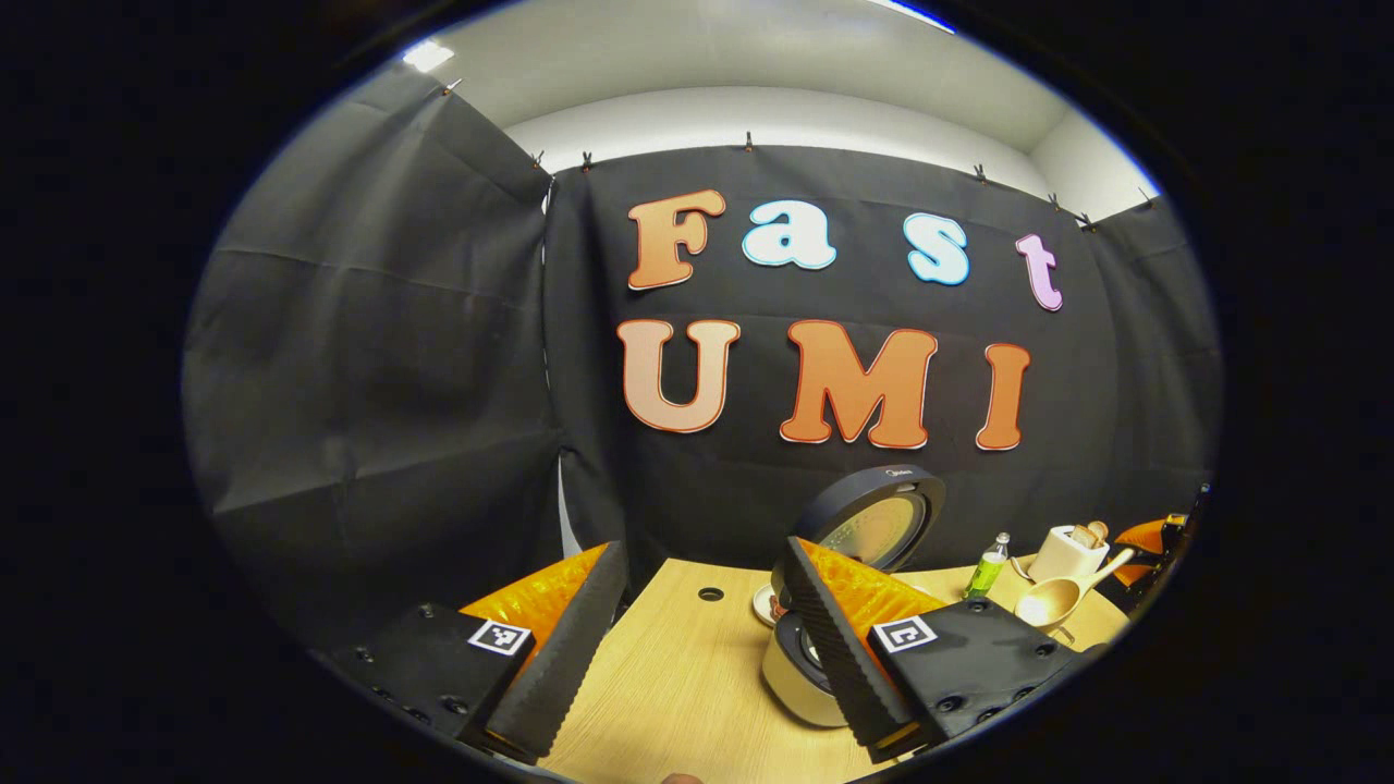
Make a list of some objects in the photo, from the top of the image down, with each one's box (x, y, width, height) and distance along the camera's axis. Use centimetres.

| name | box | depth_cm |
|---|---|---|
| orange letter | [628, 189, 97, 102] | 84.7 |
| blue letter | [743, 200, 93, 69] | 75.6 |
| blue letter | [903, 213, 66, 72] | 65.9 |
| orange letter | [616, 319, 123, 114] | 88.2 |
| orange letter | [780, 320, 157, 130] | 74.3 |

